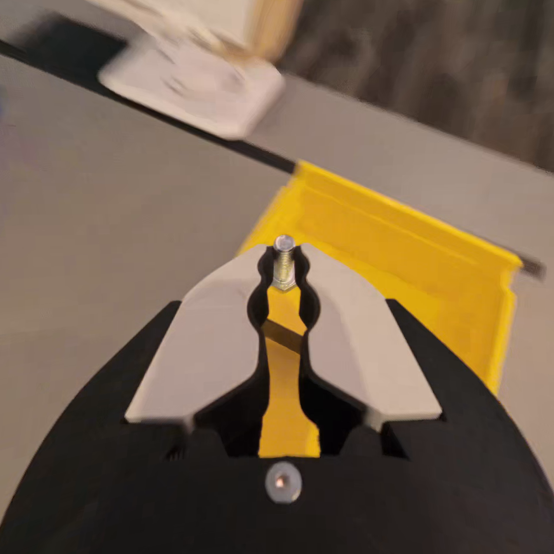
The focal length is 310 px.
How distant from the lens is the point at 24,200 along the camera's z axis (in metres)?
0.38

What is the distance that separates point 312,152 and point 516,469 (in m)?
0.43

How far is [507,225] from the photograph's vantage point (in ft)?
1.31

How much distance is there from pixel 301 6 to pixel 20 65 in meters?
1.91

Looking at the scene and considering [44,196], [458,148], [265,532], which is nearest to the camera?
[265,532]

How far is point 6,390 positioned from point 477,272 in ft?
1.48

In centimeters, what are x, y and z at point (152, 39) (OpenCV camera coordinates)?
(-19.9, -38.2, 49.3)

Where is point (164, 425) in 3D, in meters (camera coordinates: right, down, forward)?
(-0.022, 0.029, 0.065)

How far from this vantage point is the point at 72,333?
0.32 metres

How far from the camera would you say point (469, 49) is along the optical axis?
5.501 feet

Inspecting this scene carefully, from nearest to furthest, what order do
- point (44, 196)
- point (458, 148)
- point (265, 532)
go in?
1. point (265, 532)
2. point (44, 196)
3. point (458, 148)

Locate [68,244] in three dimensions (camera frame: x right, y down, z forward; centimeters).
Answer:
(-23.3, -3.8, 35.9)

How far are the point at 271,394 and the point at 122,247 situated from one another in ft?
0.76

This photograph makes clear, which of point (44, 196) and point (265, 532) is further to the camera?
point (44, 196)

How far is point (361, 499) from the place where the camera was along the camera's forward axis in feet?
0.16

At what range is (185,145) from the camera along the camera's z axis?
0.42 metres

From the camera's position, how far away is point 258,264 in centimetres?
11.4

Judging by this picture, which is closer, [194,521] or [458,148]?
[194,521]

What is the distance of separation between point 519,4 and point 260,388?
2994 millimetres

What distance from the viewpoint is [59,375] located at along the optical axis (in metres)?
0.31

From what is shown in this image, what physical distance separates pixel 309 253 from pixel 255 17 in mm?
277

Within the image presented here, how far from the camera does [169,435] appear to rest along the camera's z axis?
0.207 feet
